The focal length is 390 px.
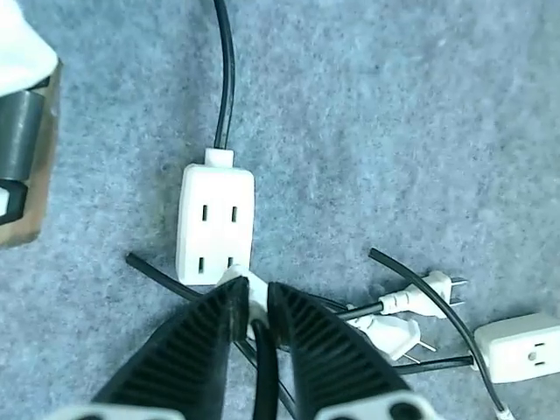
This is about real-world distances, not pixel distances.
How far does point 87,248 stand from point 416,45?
7.16 inches

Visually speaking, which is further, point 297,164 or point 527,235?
point 527,235

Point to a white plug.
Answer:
(252, 282)

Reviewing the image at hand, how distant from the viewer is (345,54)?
18.8cm

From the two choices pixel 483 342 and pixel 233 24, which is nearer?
pixel 233 24

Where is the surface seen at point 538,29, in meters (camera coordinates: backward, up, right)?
(-0.224, 0.103, 0.142)

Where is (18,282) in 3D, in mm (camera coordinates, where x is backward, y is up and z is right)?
(-159, -29, -109)

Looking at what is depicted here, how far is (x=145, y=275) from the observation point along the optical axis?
0.170 meters

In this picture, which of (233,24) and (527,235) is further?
(527,235)

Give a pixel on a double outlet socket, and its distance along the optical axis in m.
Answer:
(217, 226), 0.163 m

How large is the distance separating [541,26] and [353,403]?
243 millimetres

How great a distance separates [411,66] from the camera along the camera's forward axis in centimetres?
20.1

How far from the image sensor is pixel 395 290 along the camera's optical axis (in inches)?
8.57

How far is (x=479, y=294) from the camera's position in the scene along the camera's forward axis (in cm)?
23.7

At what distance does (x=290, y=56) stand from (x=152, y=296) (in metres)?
0.124

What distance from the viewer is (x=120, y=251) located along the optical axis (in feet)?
0.555

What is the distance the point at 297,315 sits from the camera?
10.7cm

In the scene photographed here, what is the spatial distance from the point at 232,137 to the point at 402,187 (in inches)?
3.72

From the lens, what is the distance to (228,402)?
196 millimetres
